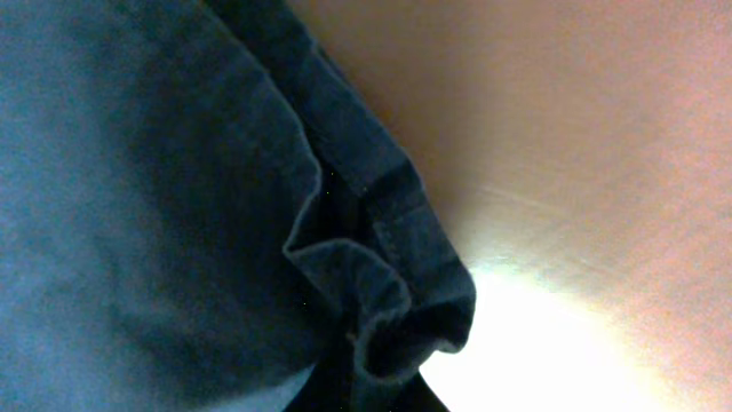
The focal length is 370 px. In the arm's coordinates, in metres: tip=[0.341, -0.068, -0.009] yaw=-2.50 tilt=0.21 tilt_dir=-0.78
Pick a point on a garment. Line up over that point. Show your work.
Garment: at (230, 259)
Where the gripper would land: (363, 324)
Error right in the image ≈ -0.037 m
Error up in the image ≈ 0.018 m
Image right, in the arm's axes = (cos(yaw), sin(yaw)) = (cos(-2.50), sin(-2.50)) = (-0.801, -0.598)
Image up, in the arm's axes = (-sin(yaw), cos(yaw)) = (0.598, -0.801)
Move = error right × image right + error up × image up = -0.037 × (-0.801, -0.598) + 0.018 × (0.598, -0.801) = (0.040, 0.008) m
New position = tip + move = (0.341, -0.068) + (0.040, 0.008) = (0.381, -0.060) m
Length of the move = √(0.040² + 0.008²) = 0.041 m
Lined up already (within 0.02 m)? 0.041 ≥ 0.02, so no
